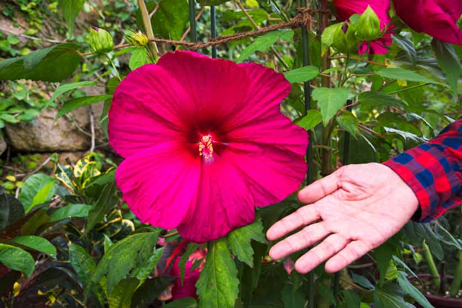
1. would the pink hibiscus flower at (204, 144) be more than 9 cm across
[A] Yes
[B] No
[A] Yes
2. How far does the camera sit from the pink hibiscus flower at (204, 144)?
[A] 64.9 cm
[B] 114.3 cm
[A] 64.9 cm
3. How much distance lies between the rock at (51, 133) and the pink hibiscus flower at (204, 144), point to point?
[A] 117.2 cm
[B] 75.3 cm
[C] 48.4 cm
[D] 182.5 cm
[A] 117.2 cm
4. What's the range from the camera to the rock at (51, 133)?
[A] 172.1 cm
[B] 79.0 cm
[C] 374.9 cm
[A] 172.1 cm
